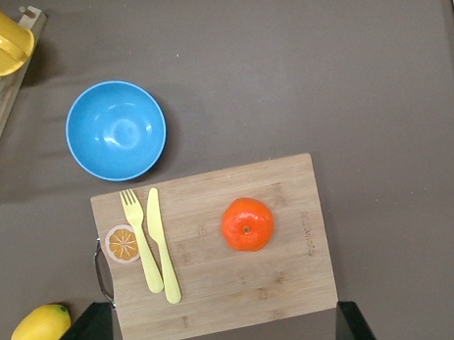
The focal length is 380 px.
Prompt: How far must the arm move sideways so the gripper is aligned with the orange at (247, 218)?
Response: 0.7 centimeters to the right.

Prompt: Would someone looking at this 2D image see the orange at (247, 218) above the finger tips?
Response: Yes.

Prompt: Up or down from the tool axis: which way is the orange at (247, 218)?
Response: Down.

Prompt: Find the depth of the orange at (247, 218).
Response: Around 50.2 centimeters.

